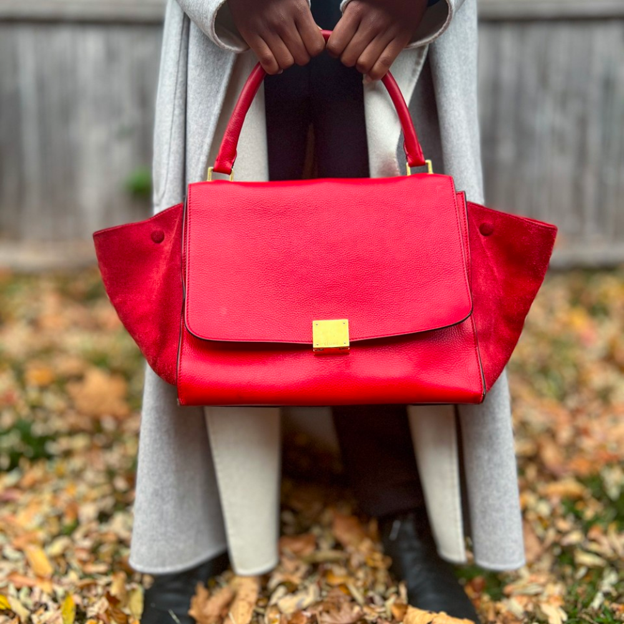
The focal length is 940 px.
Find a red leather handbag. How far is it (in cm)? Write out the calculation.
Pixel: (324, 284)
Opposite edges: (106, 284), (540, 284)
Size in the image = 540 − 106 = 434 px
Physical size ≈ 41.4 cm
Distance from the camera = focal length × physical size ÷ size in the image = 940 × 41.4 ÷ 434 = 89.7 cm
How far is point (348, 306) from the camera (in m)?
0.89
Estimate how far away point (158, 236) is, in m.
0.95
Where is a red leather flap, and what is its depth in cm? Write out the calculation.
Pixel: (326, 256)
Opposite edges: (186, 264), (465, 251)
Size in the image = √((465 − 186)² + (264 − 251)²) = 279 px
Physical size ≈ 26.7 cm
Distance from the camera = focal length × physical size ÷ size in the image = 940 × 26.7 ÷ 279 = 90.0 cm
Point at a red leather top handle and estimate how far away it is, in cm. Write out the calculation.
Pixel: (252, 90)
Opposite edges: (229, 120), (411, 118)
Size in the image = √((411 − 229)² + (120 − 118)²) = 182 px
Physical size ≈ 18.1 cm
Distance from the camera = focal length × physical size ÷ size in the image = 940 × 18.1 ÷ 182 = 93.5 cm
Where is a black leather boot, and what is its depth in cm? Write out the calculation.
Pixel: (422, 566)
Opposite edges: (389, 516), (477, 622)
Size in the image = √((477 − 389)² + (622 − 516)²) = 138 px
Physical size ≈ 16.0 cm
Distance from the camera = focal length × physical size ÷ size in the image = 940 × 16.0 ÷ 138 = 109.0 cm
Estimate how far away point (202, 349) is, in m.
0.90
